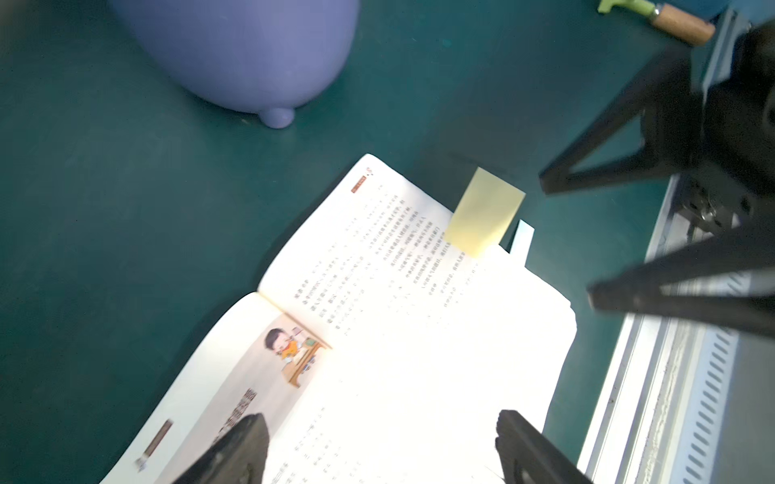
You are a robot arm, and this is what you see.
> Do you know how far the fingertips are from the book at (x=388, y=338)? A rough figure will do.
14 centimetres
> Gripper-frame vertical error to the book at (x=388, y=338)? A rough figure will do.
down: 8 centimetres
